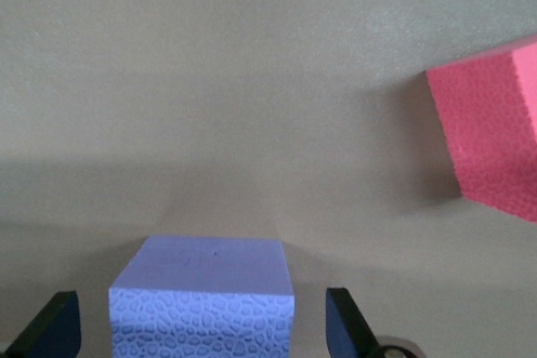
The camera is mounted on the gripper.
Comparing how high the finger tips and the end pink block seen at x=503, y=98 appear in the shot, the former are lower.
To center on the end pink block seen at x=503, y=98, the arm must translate right.
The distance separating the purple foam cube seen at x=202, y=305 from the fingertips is 4 cm.
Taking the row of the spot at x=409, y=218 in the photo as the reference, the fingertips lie below it.
